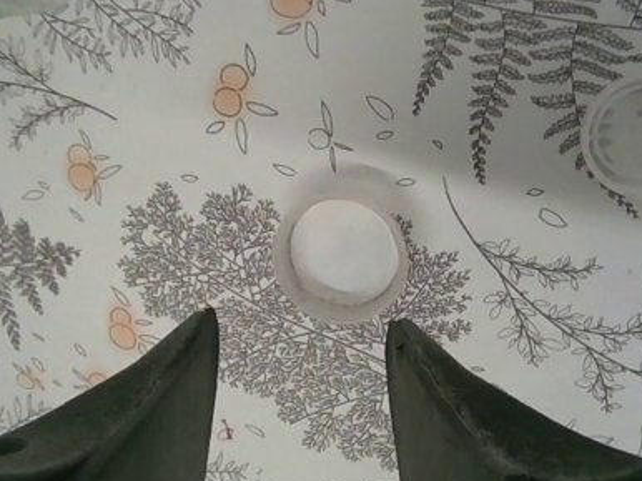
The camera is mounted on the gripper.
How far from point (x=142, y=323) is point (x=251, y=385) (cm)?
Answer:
Around 4.6 centimeters.
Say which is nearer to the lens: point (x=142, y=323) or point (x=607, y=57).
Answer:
Pretty sure it's point (x=607, y=57).
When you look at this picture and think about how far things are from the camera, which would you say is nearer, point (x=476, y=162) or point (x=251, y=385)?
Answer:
Going with point (x=476, y=162).
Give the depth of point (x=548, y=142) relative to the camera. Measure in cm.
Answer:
Somewhere near 18.6 centimeters.
